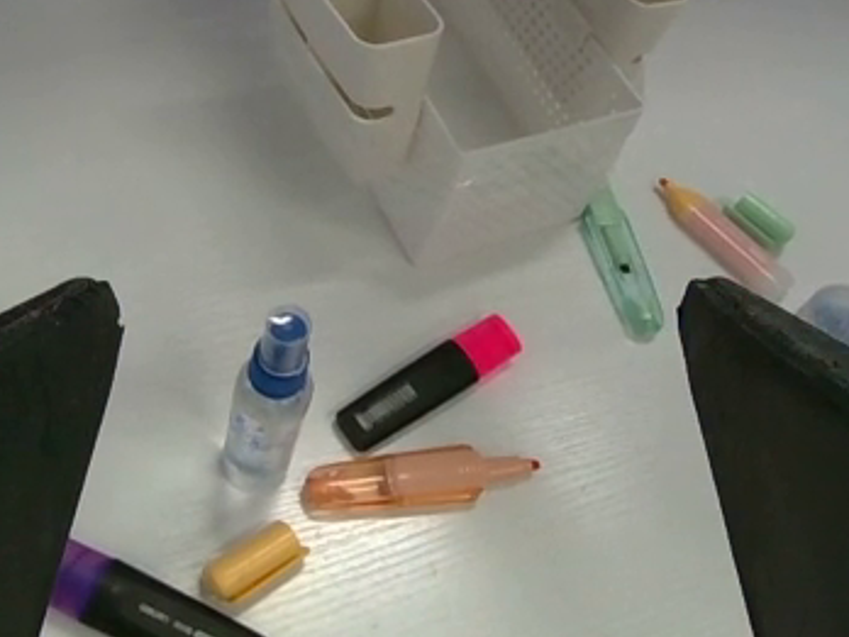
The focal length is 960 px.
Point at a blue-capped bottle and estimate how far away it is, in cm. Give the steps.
Position in the image: (272, 396)
Edges: (235, 389), (306, 407)
Span in the image = sqrt((306 - 235)^2 + (407 - 389)^2) = 73 px
Actual span ≈ 2.9 cm
Depth = focal length * actual span / span in the image = 960 * 2.9 / 73 = 38.1 cm
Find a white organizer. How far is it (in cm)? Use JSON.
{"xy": [467, 176], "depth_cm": 47.5}
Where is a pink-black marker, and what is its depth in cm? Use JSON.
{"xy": [472, 359], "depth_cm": 49.0}
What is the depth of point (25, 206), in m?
0.499
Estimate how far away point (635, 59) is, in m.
0.541
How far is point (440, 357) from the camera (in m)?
0.486
